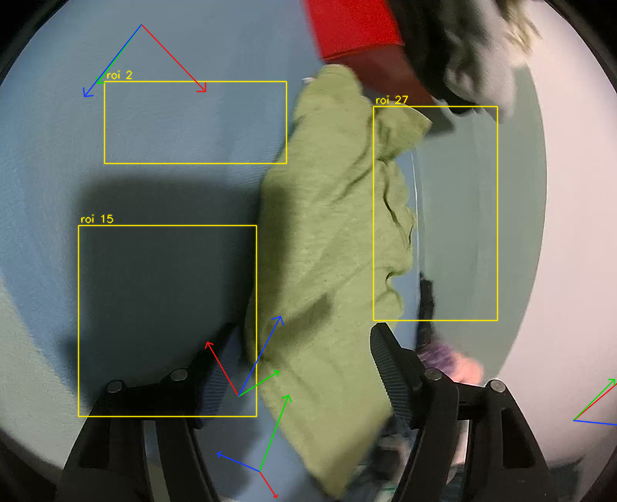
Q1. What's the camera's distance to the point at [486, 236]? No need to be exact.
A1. 39 centimetres.

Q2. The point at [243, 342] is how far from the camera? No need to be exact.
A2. 11 centimetres.

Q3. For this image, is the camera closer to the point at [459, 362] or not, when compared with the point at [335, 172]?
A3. No.

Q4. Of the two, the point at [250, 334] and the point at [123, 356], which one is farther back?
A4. The point at [250, 334].

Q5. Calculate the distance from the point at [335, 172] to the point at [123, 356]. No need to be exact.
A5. 14 centimetres.

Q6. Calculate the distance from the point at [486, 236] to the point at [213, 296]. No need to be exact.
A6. 51 centimetres.

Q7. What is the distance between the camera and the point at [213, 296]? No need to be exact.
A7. 10 centimetres.

